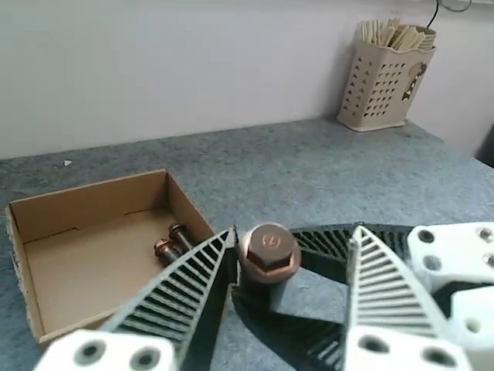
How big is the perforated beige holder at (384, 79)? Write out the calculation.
True span ~ 15.5 cm
Edges: (374, 129), (394, 50)
Span in pixels = sqrt((394 - 374)**2 + (129 - 50)**2) = 81 px
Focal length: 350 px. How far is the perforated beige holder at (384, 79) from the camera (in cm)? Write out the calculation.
Depth = focal length * true span / span in pixels = 350 * 15.5 / 81 = 67.0 cm
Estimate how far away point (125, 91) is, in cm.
47.2
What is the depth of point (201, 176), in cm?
47.7
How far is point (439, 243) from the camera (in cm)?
12.6
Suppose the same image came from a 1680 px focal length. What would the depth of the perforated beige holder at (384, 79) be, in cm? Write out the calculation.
Depth = focal length * true span / span in pixels = 1680 * 15.5 / 81 = 321.5 cm
